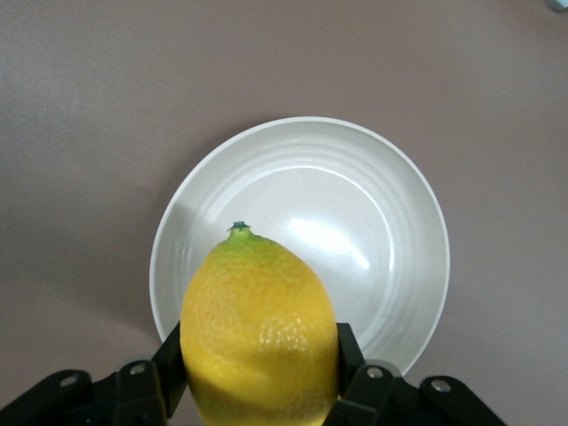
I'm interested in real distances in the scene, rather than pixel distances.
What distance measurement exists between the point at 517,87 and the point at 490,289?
16.8 cm

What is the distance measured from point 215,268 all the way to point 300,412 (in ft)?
0.187

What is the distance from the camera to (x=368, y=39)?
24.3 cm

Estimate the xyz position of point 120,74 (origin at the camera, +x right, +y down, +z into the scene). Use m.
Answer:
(-0.100, -0.085, 0.205)

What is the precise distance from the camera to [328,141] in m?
0.223

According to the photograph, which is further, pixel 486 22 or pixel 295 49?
pixel 486 22

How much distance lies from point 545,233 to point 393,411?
279 mm

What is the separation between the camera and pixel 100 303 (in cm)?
21.2

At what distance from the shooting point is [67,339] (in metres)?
0.208

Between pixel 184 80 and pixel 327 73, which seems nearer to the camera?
pixel 184 80

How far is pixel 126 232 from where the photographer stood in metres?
0.213

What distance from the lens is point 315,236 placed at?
0.235 m

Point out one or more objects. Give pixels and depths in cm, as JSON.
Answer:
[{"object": "lemon", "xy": [259, 330], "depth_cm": 11.2}]

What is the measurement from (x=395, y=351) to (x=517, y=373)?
147 mm

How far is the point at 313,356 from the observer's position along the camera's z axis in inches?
4.63

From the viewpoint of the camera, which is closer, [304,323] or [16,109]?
[304,323]

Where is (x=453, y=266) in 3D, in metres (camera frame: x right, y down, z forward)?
(0.134, 0.040, 0.275)

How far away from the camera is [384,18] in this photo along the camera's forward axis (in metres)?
0.245
